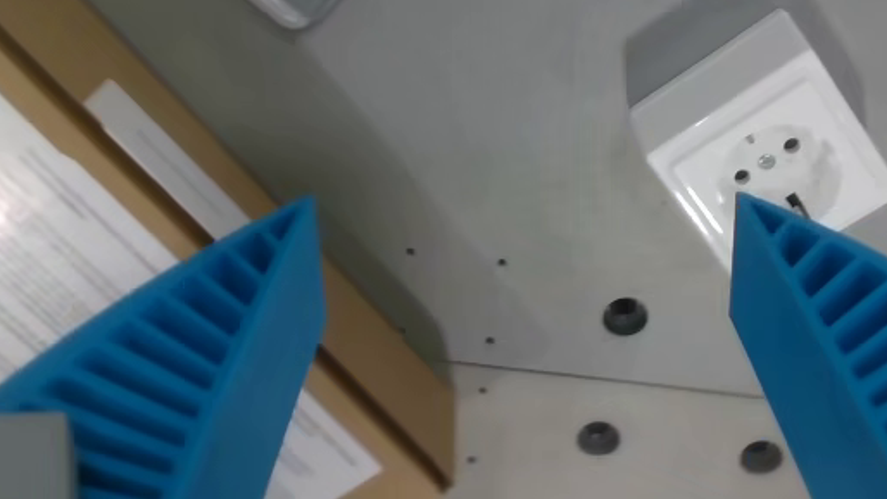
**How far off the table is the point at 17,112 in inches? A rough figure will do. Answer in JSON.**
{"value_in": 2}

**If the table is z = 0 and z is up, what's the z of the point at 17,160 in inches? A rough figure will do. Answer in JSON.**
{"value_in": 2}

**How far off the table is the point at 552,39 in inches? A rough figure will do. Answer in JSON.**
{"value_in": 0}

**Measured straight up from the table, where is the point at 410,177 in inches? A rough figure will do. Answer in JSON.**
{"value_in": 0}

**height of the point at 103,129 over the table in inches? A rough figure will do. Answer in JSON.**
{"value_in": 2}

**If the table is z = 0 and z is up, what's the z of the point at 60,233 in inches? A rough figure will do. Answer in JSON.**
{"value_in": 2}

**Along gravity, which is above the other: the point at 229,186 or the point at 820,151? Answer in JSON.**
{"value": "point at 820,151"}

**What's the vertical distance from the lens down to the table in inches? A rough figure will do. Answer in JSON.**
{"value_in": 14}

